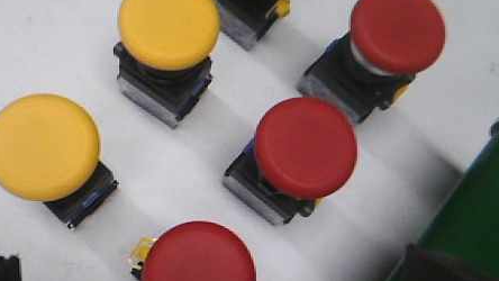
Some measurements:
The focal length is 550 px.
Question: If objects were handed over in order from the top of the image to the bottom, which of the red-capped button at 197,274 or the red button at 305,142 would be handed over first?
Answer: The red button.

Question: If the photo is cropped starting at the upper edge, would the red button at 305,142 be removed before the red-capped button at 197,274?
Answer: Yes.

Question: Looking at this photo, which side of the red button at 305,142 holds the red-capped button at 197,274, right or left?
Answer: Left.

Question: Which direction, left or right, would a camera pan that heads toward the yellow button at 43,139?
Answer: Left.

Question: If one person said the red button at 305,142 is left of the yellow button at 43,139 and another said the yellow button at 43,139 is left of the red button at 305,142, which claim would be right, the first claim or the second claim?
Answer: The second claim.

